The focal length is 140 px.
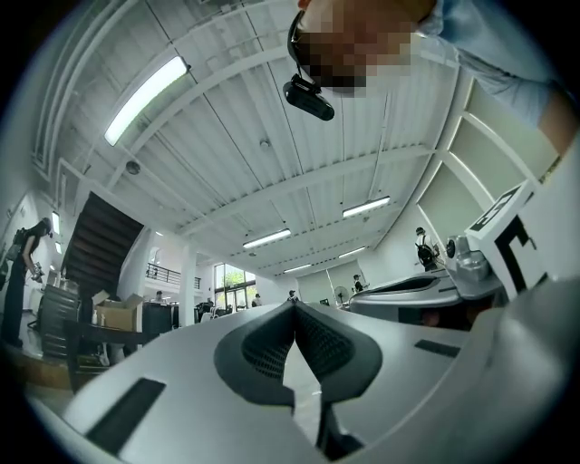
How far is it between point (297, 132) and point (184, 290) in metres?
3.33

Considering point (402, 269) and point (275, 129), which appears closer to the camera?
point (275, 129)

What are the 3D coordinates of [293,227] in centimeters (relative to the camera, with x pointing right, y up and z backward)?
(2.6, 17.5, -347.9)

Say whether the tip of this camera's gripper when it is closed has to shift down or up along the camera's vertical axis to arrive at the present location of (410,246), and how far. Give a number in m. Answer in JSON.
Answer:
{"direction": "down", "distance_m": 0.339}

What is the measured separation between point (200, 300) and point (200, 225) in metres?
5.33

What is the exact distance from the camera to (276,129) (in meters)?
1.46

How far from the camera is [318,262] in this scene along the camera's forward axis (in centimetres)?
514.1

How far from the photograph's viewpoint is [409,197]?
293.5cm

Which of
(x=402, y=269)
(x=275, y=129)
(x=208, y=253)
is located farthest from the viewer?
(x=402, y=269)

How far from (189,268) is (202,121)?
8.804 feet

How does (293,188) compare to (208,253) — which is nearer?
(293,188)

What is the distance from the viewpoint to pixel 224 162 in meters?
1.67

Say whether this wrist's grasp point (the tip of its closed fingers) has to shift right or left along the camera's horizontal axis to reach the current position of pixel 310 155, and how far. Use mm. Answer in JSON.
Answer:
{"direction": "right", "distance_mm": 268}

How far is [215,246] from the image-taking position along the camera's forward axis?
3465 mm

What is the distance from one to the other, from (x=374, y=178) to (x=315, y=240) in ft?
8.37

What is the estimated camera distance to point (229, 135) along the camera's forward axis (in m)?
1.38

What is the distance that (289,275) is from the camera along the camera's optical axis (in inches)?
213.60

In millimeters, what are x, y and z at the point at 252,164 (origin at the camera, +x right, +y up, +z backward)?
(-578, 1011, -1816)

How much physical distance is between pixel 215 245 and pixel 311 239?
9.226 ft

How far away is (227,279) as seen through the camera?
5673 millimetres

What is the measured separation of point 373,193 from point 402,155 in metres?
1.14

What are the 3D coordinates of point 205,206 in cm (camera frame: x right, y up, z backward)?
(-160.5, 51.3, -224.9)

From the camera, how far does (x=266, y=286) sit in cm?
532.6

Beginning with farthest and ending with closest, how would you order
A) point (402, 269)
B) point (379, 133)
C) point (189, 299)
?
point (402, 269)
point (189, 299)
point (379, 133)

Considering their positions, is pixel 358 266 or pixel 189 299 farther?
pixel 358 266

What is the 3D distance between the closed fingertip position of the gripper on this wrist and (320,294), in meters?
5.47

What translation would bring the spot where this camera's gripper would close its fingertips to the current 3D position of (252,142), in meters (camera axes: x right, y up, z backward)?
(-0.523, 1.237, -1.430)
